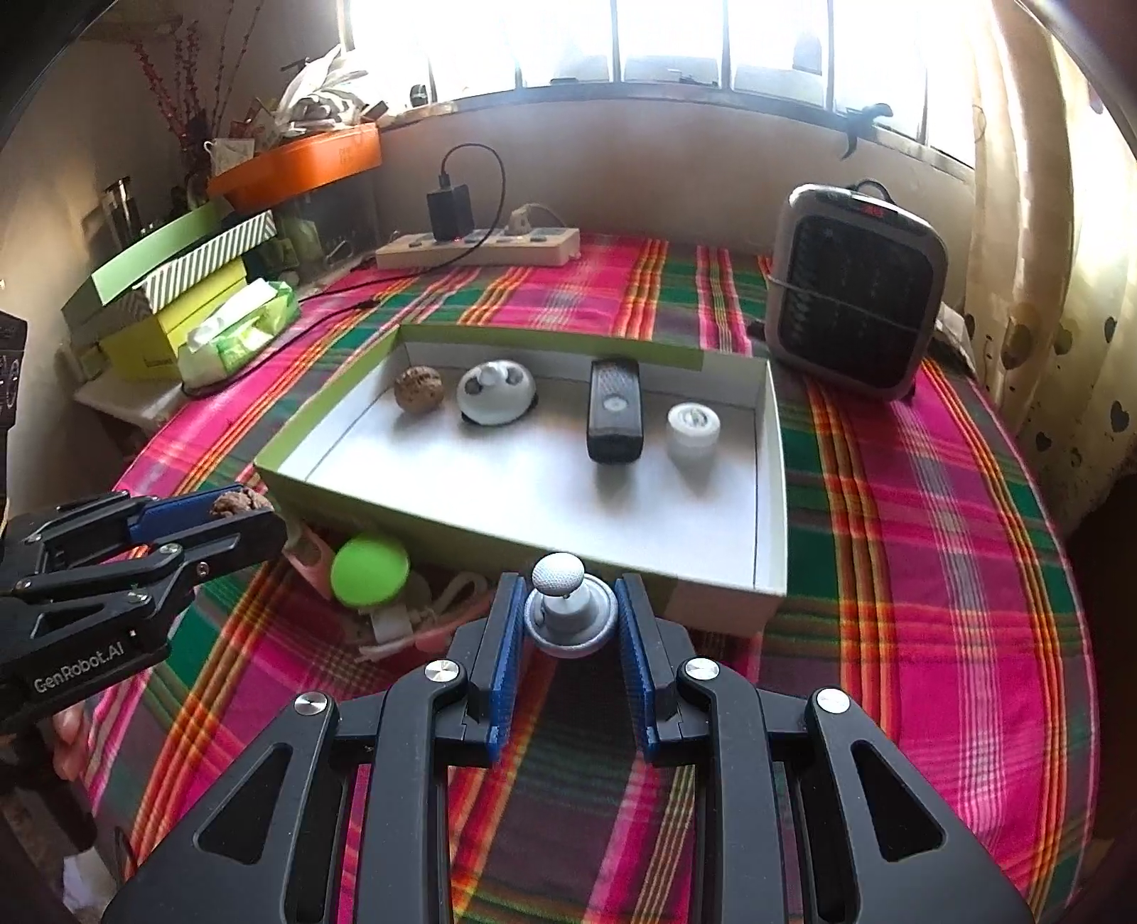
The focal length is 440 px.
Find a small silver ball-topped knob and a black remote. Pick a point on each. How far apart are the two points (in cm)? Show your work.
Small silver ball-topped knob: at (558, 572), depth: about 10.0 cm
Black remote: at (613, 392), depth: about 22.0 cm
Offset across the image: about 7.0 cm
Depth offset = 22.0 - 10.0 = 12.0 cm
Distance = sqrt(offset across the image^2 + depth offset^2) = sqrt(7.0^2 + 12.0^2) = 13.9 cm
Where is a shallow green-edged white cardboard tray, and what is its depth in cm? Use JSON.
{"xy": [480, 498], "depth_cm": 20.6}
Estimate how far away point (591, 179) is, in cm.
48.4
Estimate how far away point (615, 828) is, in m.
0.107
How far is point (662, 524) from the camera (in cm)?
18.9
